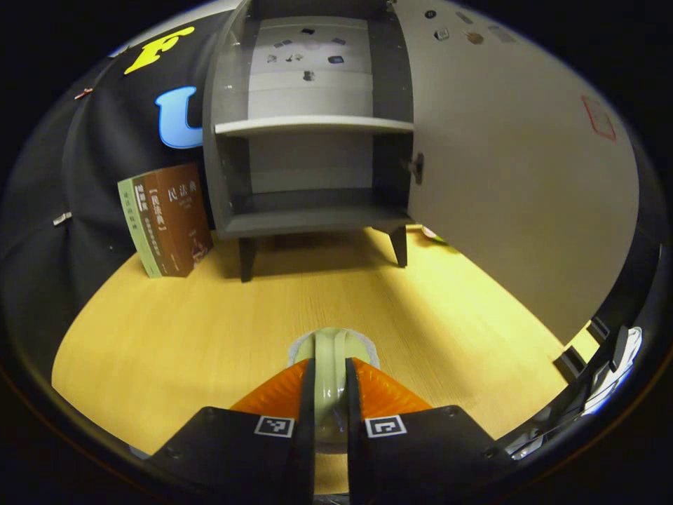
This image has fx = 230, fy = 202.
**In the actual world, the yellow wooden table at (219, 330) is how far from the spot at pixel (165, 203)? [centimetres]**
Roughly 31.5cm.

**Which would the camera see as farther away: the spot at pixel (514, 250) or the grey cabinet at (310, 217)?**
The grey cabinet at (310, 217).

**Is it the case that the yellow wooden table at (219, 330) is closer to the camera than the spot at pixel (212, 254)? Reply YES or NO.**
YES.

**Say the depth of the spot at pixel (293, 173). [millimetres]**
Roughly 578mm.

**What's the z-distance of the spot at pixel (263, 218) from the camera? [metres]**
Roughly 0.398m.

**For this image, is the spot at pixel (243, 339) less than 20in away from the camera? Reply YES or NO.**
YES.

